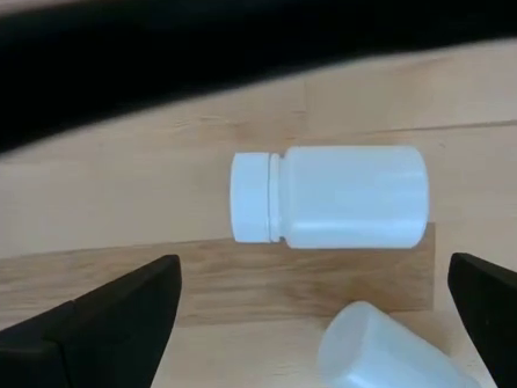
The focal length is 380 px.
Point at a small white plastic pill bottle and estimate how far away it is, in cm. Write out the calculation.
Pixel: (326, 197)
Opposite edges: (230, 197), (428, 197)
Size in the image = 428 - 230 = 198 px
True size ≈ 7.3 cm
Depth = focal length × true size / size in the image = 380 × 7.3 / 198 = 14.0 cm
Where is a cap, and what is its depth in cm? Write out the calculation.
Pixel: (249, 171)
Opposite edges: (249, 242), (250, 153)
Size in the image = √((250 - 249)² + (242 - 153)²) = 89 px
True size ≈ 3.5 cm
Depth = focal length × true size / size in the image = 380 × 3.5 / 89 = 14.9 cm
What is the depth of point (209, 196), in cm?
17.5
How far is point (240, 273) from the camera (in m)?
0.186
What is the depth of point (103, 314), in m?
0.070
